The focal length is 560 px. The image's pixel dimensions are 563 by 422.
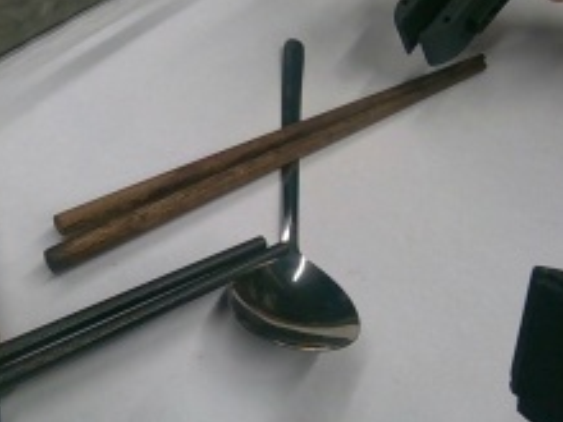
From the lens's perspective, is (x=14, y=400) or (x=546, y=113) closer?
(x=14, y=400)

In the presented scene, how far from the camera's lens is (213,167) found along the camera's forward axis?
8.01 inches

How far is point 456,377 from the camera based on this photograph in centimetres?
17.3

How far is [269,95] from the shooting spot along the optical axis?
0.252 meters

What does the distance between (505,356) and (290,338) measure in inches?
3.07

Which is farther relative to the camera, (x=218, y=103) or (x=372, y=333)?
(x=218, y=103)

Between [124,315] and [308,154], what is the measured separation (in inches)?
4.27

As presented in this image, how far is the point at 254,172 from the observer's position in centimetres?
20.8

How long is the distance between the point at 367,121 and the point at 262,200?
0.075 m

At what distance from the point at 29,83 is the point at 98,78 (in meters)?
0.028

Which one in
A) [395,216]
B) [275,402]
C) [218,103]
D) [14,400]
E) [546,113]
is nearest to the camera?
[14,400]

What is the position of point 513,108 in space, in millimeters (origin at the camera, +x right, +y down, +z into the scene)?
(113, -50, 298)

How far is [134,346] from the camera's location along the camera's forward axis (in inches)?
5.86

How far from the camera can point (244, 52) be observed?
0.272 m

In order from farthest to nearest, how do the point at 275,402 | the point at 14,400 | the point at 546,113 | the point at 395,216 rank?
the point at 546,113 > the point at 395,216 > the point at 275,402 > the point at 14,400

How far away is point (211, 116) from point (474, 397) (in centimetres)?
14.1

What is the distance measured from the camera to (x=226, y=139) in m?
0.223

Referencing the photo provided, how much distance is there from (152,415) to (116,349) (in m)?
0.022

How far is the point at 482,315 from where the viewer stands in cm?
19.4

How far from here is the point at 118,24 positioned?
10.32 inches

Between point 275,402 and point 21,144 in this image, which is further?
point 21,144

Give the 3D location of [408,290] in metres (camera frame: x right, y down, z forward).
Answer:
(0.041, 0.027, 0.193)

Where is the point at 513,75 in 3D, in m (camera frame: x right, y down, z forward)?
(0.122, -0.072, 0.323)
